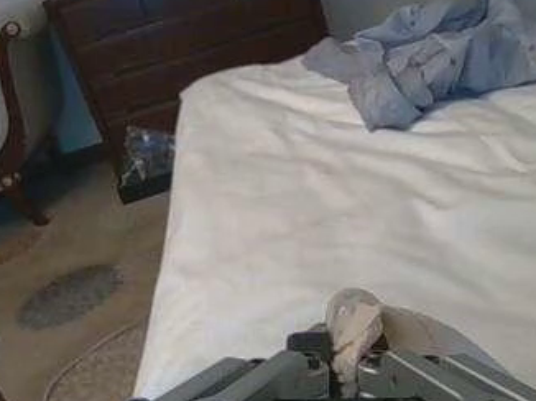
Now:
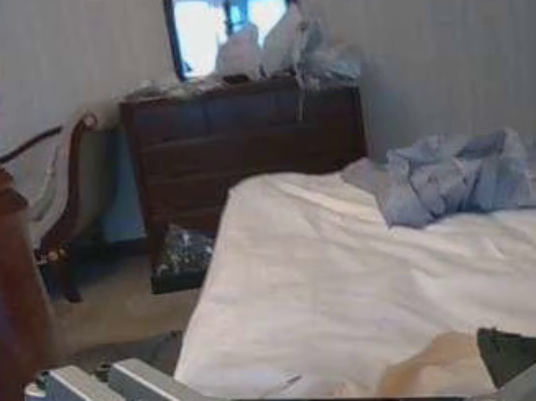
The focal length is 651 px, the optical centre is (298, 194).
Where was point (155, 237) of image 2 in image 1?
[113, 143]
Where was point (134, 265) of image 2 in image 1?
[97, 172]
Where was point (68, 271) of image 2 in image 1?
[28, 194]
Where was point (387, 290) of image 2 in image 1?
[387, 235]
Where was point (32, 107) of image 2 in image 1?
out of view
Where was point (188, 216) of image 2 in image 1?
[143, 115]
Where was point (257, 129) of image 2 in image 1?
[201, 8]
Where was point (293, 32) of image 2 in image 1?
out of view
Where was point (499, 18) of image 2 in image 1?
out of view
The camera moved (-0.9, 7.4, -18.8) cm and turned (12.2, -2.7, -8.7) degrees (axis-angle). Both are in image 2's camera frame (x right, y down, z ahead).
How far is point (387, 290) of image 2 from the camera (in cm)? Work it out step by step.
Same point in image 1: (387, 235)
Lens distortion: small
With the camera's turn undone = (387, 235) rotated by (-12.2, 2.7, 8.7) degrees = (404, 395)
Disparity in y = 395 − 290 = 105 px
Pixels from centre = 395 − 194 = 201 px
Depth = (focal length × move down − pixels from centre × move ahead) ÷ disparity = (651 × 7.4 − 201 × (-18.8)) ÷ 105 = (4817.4 − (-3778.8)) ÷ 105 = 8596.2 ÷ 105 = 81.9 cm
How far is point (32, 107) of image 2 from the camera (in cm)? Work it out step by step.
Same point in image 1: out of view, so can't triangulate
Estimated depth ≈ 357.3 cm
